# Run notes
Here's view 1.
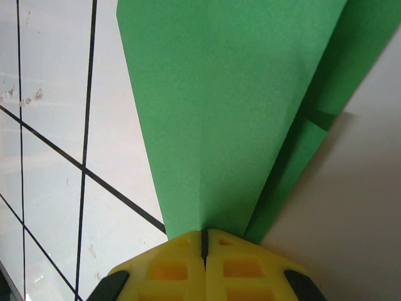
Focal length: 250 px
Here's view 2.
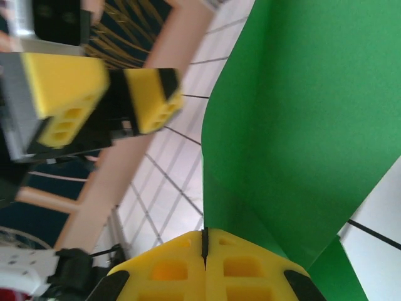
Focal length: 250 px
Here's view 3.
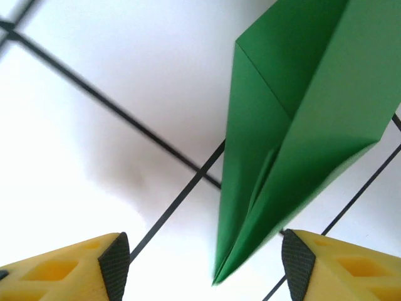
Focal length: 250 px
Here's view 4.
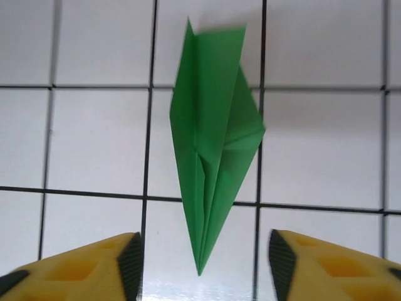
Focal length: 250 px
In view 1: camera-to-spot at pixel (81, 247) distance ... 16.4 cm
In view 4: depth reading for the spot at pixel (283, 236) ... 8.1 cm
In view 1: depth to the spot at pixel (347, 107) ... 6.2 cm
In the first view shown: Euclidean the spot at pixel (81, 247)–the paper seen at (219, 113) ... 14.2 cm
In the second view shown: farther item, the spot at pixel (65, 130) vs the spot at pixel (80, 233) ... the spot at pixel (80, 233)
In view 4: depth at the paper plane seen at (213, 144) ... 20.1 cm
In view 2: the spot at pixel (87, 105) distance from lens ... 13.7 cm
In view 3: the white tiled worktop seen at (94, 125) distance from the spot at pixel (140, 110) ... 2.1 cm
